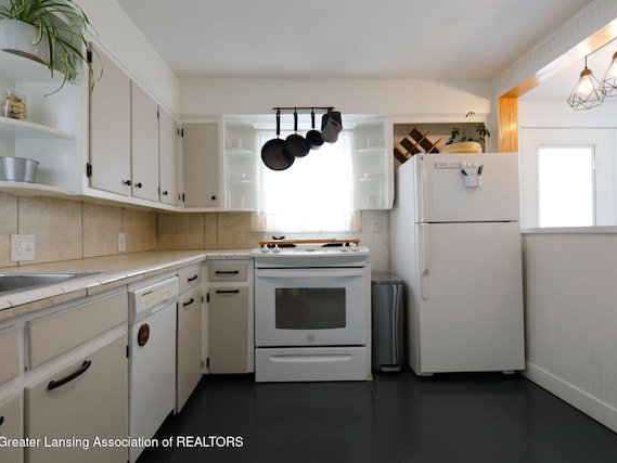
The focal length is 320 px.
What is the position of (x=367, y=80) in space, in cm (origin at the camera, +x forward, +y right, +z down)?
(269, 50, -129)

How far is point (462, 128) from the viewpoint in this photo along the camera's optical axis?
9.45ft

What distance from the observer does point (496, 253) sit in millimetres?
2204

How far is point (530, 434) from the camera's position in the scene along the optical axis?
1.63 meters

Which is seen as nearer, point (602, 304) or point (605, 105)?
point (602, 304)

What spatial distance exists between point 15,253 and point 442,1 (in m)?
2.52

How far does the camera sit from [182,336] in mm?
1829

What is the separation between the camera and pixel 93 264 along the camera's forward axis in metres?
1.56

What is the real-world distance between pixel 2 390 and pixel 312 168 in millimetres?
2492

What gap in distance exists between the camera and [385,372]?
2329mm

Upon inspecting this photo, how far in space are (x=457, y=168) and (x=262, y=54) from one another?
1617 millimetres

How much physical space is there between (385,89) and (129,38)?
1911 millimetres

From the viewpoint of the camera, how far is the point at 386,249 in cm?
292

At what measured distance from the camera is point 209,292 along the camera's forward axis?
2252mm

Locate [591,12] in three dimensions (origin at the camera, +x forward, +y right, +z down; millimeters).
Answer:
(1791, 1614, -1249)

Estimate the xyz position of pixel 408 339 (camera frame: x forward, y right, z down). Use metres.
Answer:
(2.44, 0.77, 0.84)

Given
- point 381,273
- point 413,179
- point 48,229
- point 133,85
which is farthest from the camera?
point 381,273

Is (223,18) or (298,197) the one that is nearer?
(223,18)

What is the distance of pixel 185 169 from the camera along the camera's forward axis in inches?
104

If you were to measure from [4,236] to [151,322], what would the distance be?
705 mm

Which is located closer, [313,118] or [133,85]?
[133,85]

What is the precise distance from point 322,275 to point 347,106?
4.81 feet

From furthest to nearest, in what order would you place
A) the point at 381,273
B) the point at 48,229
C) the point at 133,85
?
the point at 381,273 → the point at 133,85 → the point at 48,229
